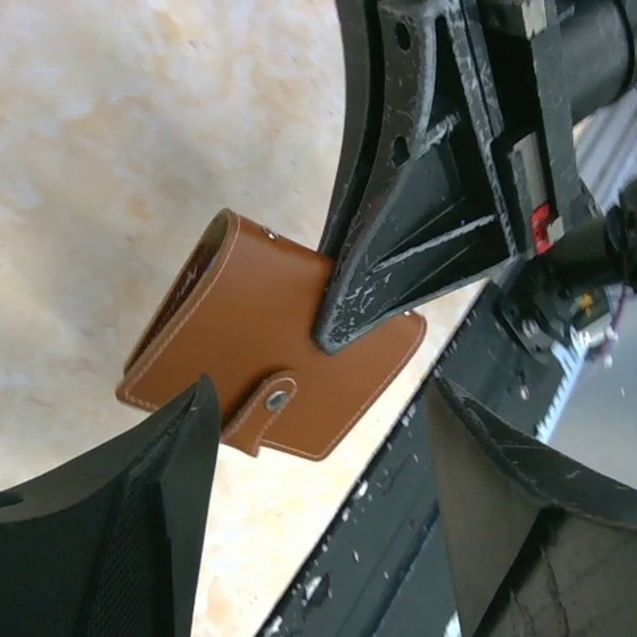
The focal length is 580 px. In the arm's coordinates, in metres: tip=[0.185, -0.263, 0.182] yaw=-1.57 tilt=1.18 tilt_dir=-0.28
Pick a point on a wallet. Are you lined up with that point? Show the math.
Wallet: at (228, 332)
Spot straight below the gripper: (133, 420)
Gap right in the picture ≈ -0.001 m
Gap up in the picture ≈ 0.025 m
Picture right, in the arm's axes = (cos(yaw), sin(yaw)) = (cos(-1.57), sin(-1.57)) = (0.001, -1.000)
Picture up, in the arm's axes = (-sin(yaw), cos(yaw)) = (1.000, 0.001)
Move = gap right × picture right + gap up × picture up = -0.001 × (0.001, -1.000) + 0.025 × (1.000, 0.001) = (0.025, 0.001) m
New position = tip + move = (0.185, -0.263) + (0.025, 0.001) = (0.210, -0.262) m
Length of the move = √(0.025² + 0.001²) = 0.025 m
Lined up (within 0.02 m)? 0.025 ≥ 0.02, so no
